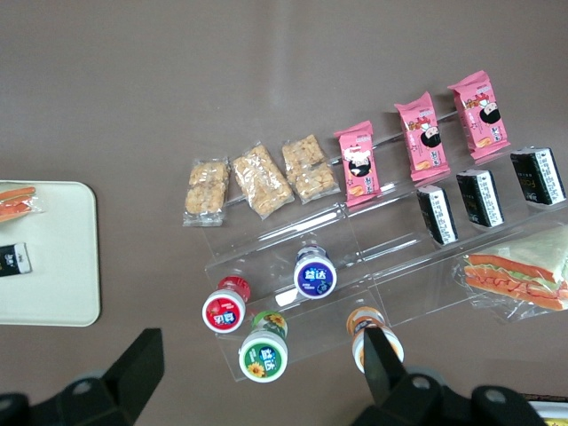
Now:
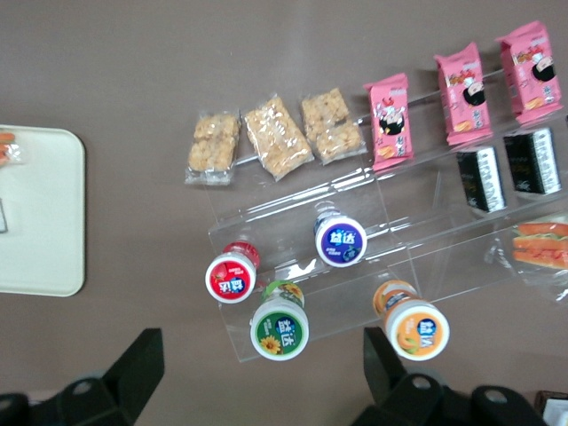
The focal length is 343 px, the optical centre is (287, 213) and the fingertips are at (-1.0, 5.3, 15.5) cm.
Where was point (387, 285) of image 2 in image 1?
[357, 311]
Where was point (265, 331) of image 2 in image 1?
[251, 359]
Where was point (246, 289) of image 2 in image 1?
[237, 321]
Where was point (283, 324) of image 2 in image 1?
[265, 352]
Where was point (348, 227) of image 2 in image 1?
[319, 265]
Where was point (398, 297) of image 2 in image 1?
[363, 324]
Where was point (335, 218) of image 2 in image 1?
[308, 258]
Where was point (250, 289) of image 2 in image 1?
[240, 320]
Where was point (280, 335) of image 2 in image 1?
[263, 362]
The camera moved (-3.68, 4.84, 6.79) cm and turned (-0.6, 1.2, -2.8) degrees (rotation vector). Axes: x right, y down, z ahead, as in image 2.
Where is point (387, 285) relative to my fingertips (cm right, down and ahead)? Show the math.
Same point in image 1: (357, 311)
Lens distortion: small
Corrected for the turn = (357, 311) rotated by (0.6, -1.2, 2.8) degrees = (345, 310)
Shift in x = 345 - 387 = -42 px
Pixels from centre = 345 - 287 = 58 px
Depth = (focal length * move right - pixels from centre * move ahead) / shift = (343 * (-3.68) - 58 * 6.79) / (-42) = (-1262.24 - 393.82) / (-42) = -1656.06 / (-42) = 39.4 cm
Right of the camera = (x - centre x) * depth / focal length = (387 - 287) * 39.4 / 343 = 11.5 cm
Down from the camera = (y - centre y) * depth / focal length = (285 - 213) * 39.4 / 343 = 8.3 cm
From the fingertips = (right, down, depth) - fingertips = (11.5, 8.3, 39.4) - (-1.0, 5.3, 15.5) = (12.5, 3.0, 23.9) cm
If I closed now, would that point be between the fingertips? no
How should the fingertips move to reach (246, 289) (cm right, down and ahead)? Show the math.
Same point in image 1: (237, 321)
Lens distortion: small
Corrected for the turn = (237, 321) rotated by (0.6, -1.2, 2.8) degrees = (225, 315)
Shift in y = 315 - 289 = 26 px
Pixels from centre = 315 - 213 = 102 px
Depth = (focal length * move down - pixels from centre * move ahead) / shift = (343 * 4.84 - 102 * 6.79) / 26 = (1660.12 - 692.58) / 26 = 967.54 / 26 = 37.2 cm
Right of the camera = (x - centre x) * depth / focal length = (246 - 287) * 37.2 / 343 = -4.4 cm
Down from the camera = (y - centre y) * depth / focal length = (289 - 213) * 37.2 / 343 = 8.2 cm
From the fingertips = (right, down, depth) - fingertips = (-4.4, 8.2, 37.2) - (-1.0, 5.3, 15.5) = (-3.4, 2.9, 21.7) cm
If I closed now, would that point be between the fingertips? no
